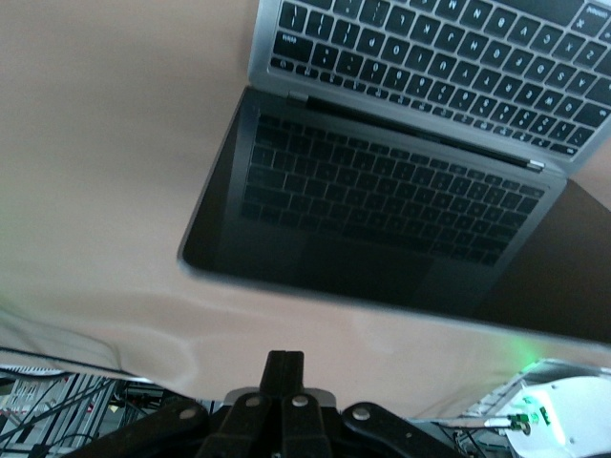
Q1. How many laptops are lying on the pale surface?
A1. Just one laptop

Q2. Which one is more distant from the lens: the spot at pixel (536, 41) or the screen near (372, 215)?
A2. My answer is the spot at pixel (536, 41).

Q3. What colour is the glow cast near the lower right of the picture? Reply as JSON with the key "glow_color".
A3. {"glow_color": "green"}

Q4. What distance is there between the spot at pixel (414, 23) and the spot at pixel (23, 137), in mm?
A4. ~327 mm

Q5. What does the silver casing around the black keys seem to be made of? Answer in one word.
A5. Metal

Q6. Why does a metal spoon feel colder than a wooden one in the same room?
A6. Metal conducts heat away from your hand faster than wood does, so it feels colder.

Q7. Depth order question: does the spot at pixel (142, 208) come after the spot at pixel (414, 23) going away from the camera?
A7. yes

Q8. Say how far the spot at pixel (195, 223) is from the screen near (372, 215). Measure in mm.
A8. That's roughly 88 mm.

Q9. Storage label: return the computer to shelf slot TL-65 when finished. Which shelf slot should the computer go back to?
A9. The computer should go back to shelf slot TL-65.

